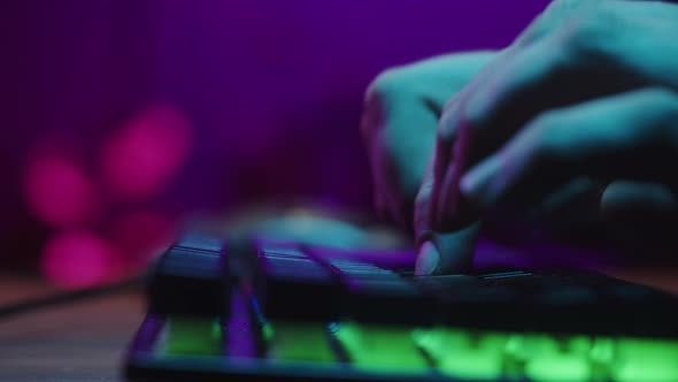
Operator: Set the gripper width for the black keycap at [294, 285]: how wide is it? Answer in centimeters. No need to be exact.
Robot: It measures about 2 centimetres.
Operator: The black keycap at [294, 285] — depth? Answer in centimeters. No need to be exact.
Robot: The depth is 18 centimetres.
